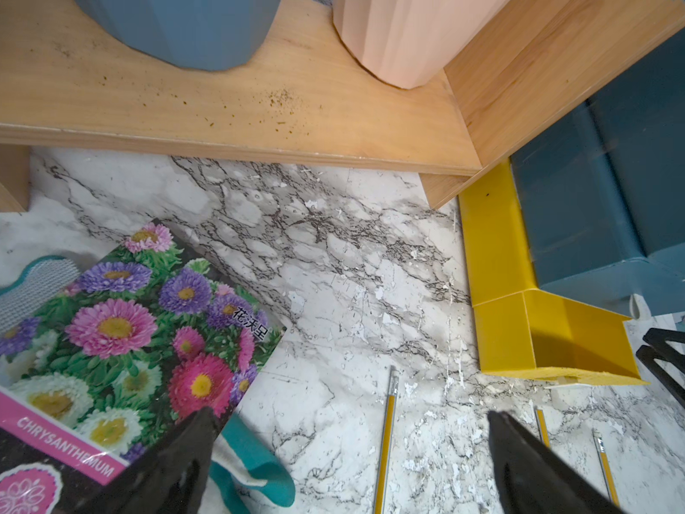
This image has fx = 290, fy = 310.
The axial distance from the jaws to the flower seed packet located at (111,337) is 6.0 centimeters.
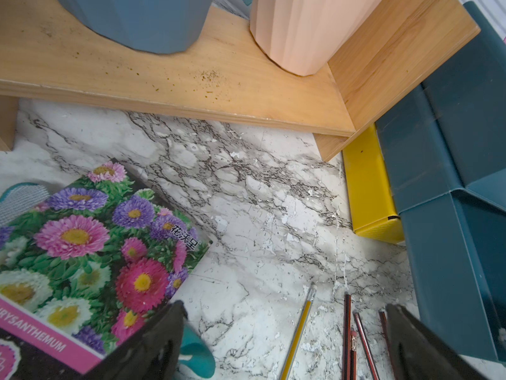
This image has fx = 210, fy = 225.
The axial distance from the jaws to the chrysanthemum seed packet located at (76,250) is 5.5 centimeters.
